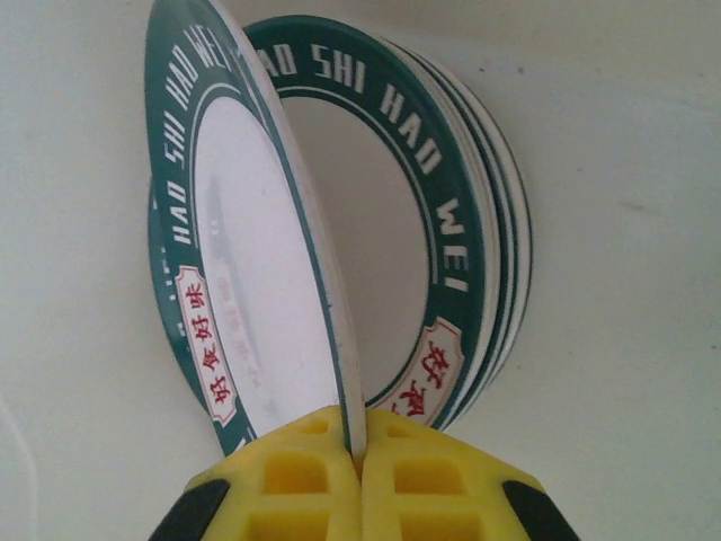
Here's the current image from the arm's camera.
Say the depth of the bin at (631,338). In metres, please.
0.153
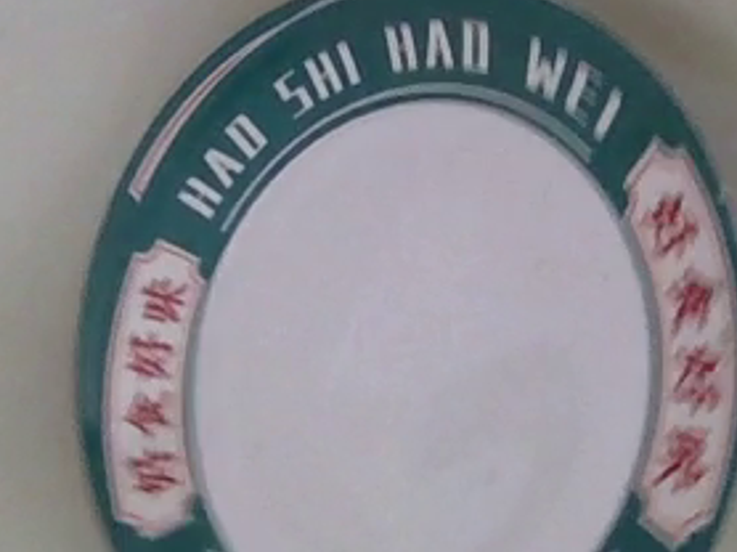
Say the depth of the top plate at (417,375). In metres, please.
0.256
